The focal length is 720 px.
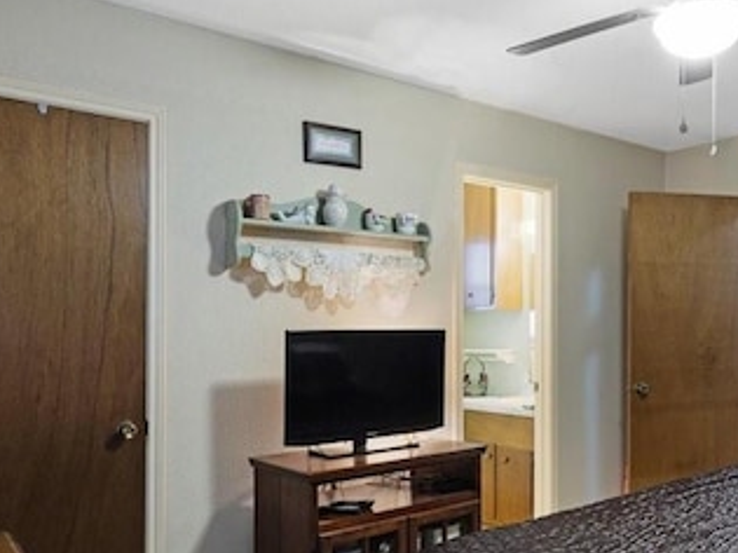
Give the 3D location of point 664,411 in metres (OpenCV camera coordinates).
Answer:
(1.74, 0.79, 3.99)

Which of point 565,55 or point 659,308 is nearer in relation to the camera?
point 565,55

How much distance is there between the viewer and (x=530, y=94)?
3.66 metres

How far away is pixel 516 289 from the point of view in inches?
180

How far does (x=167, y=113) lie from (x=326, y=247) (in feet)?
2.63

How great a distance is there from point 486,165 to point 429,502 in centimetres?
181

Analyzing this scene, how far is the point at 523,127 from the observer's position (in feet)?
13.0

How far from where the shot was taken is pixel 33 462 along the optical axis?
2.66 meters

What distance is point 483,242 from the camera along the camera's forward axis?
4769mm

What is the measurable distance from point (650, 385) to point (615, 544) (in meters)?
2.66

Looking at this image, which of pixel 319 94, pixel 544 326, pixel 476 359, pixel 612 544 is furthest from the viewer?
pixel 476 359

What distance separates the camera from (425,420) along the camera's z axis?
124 inches

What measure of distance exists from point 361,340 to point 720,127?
2.64 metres

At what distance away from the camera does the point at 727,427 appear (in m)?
4.03

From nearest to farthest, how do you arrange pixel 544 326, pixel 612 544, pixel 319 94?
pixel 612 544 < pixel 319 94 < pixel 544 326

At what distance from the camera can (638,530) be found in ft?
5.45

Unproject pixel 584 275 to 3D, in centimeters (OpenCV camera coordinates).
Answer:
(130, -1, 418)

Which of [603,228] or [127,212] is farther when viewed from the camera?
[603,228]

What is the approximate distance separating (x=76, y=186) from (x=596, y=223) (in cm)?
281

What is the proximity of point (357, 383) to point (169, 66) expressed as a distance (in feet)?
4.66

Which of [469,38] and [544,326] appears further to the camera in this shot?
[544,326]

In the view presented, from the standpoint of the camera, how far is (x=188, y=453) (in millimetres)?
2925

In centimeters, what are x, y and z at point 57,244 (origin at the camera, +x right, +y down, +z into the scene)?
(-105, -10, 273)
